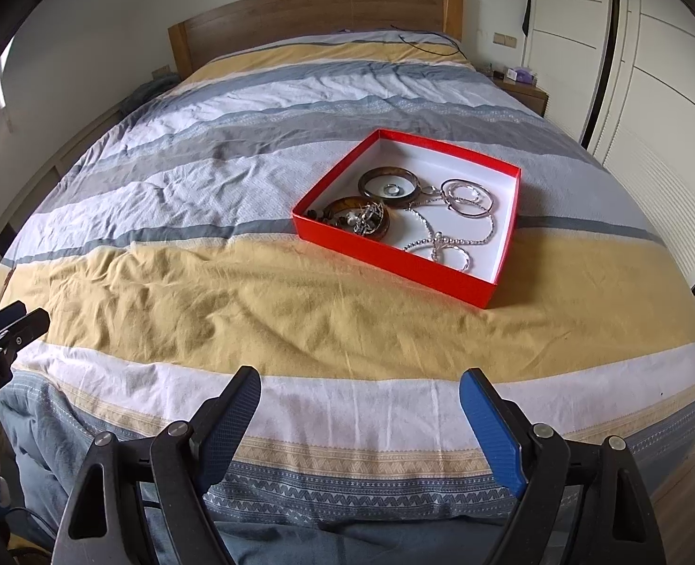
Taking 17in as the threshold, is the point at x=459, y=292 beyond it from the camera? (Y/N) N
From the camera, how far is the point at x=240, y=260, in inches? 11.5in
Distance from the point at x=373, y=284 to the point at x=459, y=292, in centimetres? 7.6cm
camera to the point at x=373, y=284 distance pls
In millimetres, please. 255mm
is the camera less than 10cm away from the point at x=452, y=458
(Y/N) N
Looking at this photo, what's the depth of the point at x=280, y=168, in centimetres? 39.6cm
